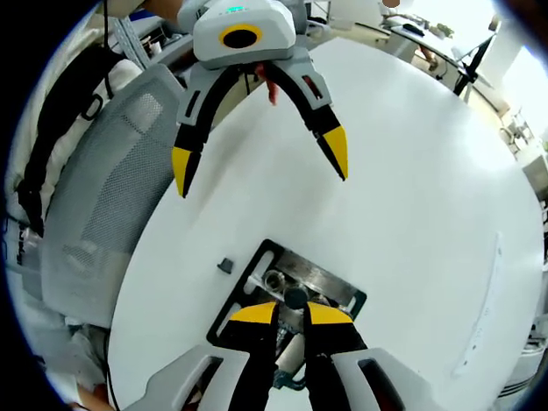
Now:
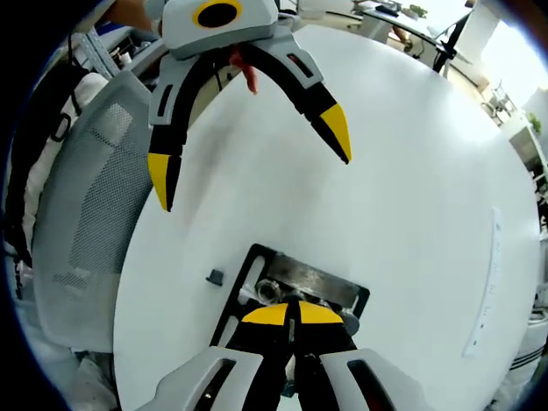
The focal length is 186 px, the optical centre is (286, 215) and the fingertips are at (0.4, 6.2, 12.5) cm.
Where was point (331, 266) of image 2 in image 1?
[333, 267]
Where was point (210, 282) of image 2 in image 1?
[220, 269]
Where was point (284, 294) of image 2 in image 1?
[287, 286]
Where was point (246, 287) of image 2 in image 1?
[254, 276]
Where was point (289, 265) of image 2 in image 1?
[296, 260]
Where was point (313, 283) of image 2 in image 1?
[315, 279]
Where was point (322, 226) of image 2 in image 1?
[328, 230]
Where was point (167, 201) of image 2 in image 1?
[184, 190]
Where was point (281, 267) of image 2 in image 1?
[288, 262]
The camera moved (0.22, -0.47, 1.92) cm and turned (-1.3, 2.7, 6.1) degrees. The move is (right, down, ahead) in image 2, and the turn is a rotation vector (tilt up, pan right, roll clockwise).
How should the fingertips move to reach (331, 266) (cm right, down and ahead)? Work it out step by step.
In image 1: (333, 267)
Lens distortion: small
Corrected for the turn = (333, 267) rotated by (1.3, -2.7, -6.1) degrees = (328, 257)
Disparity in y = 257 - 266 = -9 px, too small to triangulate
Depth ~ 19.0 cm
Right of the camera ~ 4.8 cm
Down from the camera ~ 5.5 cm
Offset = (right, down, depth) - fingertips = (4.8, 5.5, 19.0) - (0.4, 6.2, 12.5) = (4.4, -0.7, 6.5) cm
If I closed now, would that point be between the fingertips? no
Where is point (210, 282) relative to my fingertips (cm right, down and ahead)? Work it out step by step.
In image 1: (220, 269)
Lens distortion: too large to triangulate
Depth ~ 17.9 cm
Right of the camera ~ -8.2 cm
Down from the camera ~ 7.2 cm
Offset = (right, down, depth) - fingertips = (-8.2, 7.2, 17.9) - (0.4, 6.2, 12.5) = (-8.6, 1.0, 5.4) cm
If I closed now, would that point be between the fingertips? no
